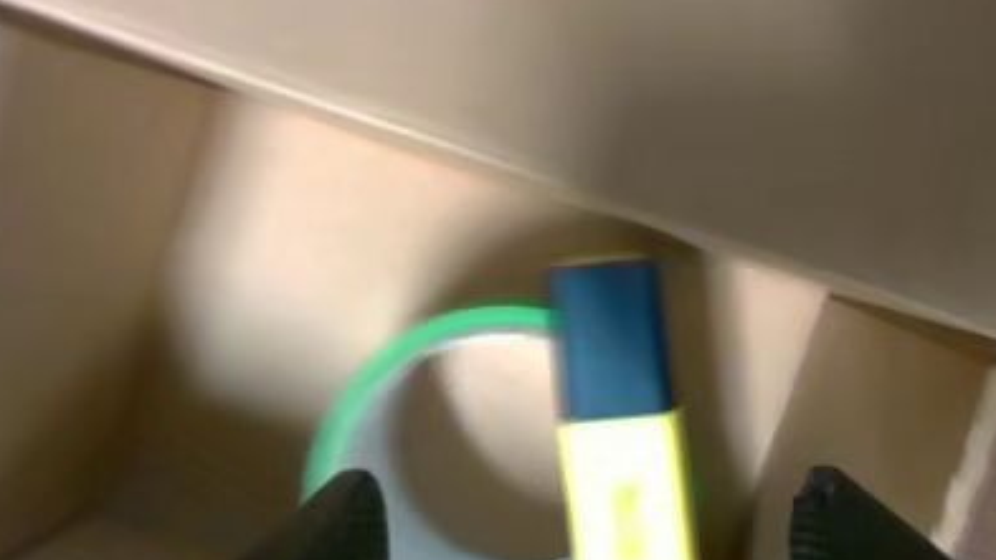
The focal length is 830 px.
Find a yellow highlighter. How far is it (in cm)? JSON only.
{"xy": [622, 442], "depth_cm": 16.8}
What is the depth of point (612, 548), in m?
0.17
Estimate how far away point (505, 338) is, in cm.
23.5
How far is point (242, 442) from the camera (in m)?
0.24
